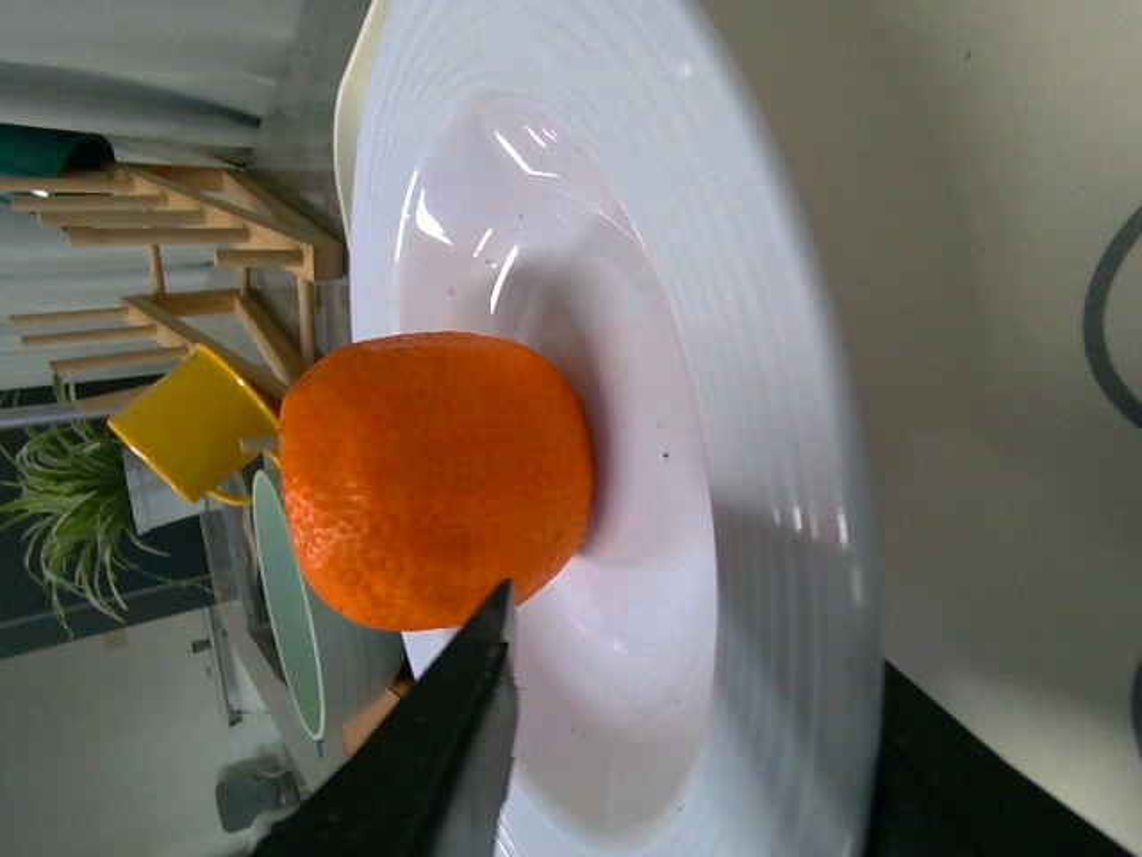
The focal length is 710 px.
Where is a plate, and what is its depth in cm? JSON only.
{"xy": [573, 188], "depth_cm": 15.4}
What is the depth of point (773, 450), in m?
0.075
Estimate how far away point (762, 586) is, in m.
0.080
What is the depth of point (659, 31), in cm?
7.9
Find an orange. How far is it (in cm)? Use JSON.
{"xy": [438, 477], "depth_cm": 13.7}
